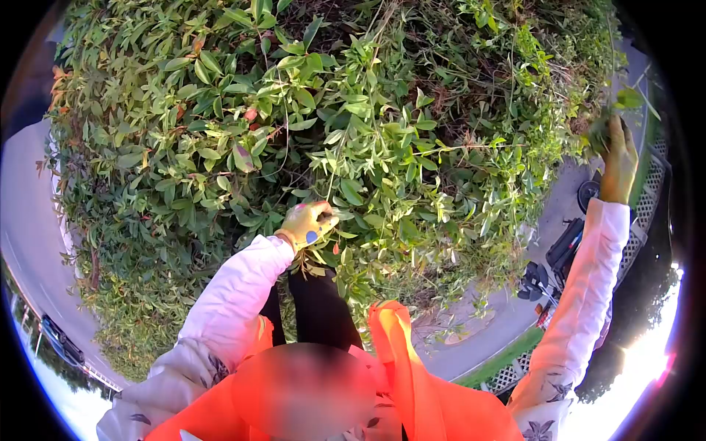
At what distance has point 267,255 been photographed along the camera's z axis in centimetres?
36.0

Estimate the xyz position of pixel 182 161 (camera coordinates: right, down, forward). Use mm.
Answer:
(-292, -98, 327)

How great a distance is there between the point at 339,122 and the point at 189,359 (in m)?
0.481

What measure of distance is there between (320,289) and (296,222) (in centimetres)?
18.8

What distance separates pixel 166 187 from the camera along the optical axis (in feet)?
1.161

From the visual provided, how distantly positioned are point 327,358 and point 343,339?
0.819ft

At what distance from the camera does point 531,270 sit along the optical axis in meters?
1.353

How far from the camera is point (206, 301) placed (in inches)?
10.66

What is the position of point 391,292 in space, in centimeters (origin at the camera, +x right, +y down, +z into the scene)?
(26.3, 41.4, 114.9)

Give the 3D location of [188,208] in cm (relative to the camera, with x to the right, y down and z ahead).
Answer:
(-33.0, -1.4, 40.1)

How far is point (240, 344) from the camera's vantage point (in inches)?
10.45

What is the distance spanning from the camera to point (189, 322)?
235mm

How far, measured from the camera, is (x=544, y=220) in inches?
50.15

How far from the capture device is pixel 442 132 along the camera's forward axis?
787mm

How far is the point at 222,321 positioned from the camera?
0.255m
